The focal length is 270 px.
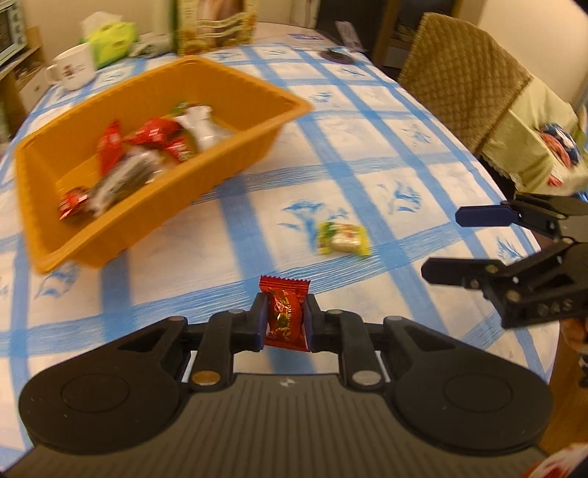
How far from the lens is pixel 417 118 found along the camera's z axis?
0.41 metres

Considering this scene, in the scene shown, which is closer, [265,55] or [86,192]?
[86,192]

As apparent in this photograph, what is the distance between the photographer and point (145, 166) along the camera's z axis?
0.777ft

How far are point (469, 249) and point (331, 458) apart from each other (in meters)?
0.29

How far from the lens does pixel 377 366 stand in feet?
0.21

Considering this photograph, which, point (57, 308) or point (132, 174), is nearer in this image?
point (57, 308)

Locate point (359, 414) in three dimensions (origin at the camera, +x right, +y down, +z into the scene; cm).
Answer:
(1.5, 3.8, 4.7)

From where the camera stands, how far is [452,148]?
0.37 metres

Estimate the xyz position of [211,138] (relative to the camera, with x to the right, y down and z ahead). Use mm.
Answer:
(-78, -98, 266)

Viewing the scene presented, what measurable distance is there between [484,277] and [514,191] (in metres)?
1.97

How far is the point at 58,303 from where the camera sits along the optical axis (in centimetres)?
16.6

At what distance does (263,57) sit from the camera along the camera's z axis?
478 mm

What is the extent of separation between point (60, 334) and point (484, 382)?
25.7cm

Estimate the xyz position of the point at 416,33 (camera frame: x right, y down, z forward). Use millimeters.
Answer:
(1674, -2576, 2555)

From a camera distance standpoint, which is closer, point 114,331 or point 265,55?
point 114,331

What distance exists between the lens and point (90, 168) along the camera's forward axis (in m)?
0.25

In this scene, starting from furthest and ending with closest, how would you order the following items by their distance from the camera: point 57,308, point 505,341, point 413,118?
point 413,118 → point 505,341 → point 57,308

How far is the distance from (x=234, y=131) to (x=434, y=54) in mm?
833

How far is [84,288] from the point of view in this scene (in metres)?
0.18

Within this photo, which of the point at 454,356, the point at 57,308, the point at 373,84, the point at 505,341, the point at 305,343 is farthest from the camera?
the point at 373,84

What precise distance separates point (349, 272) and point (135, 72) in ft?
1.71

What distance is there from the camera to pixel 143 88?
27.3 cm

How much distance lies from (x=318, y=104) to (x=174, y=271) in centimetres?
31.0
